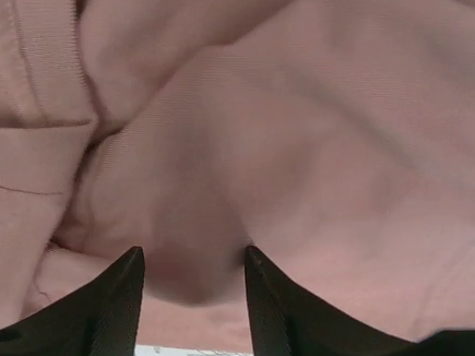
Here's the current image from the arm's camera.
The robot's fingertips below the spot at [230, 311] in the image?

No.

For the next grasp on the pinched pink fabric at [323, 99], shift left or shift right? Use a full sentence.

To center on the pinched pink fabric at [323, 99], the arm must translate right.

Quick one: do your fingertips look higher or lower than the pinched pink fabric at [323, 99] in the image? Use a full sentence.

In the image, the fingertips appear lower than the pinched pink fabric at [323, 99].

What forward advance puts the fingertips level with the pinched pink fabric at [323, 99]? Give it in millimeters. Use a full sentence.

Only counting the approach direction, the pinched pink fabric at [323, 99] is forward of the fingertip plane by 30 millimeters.

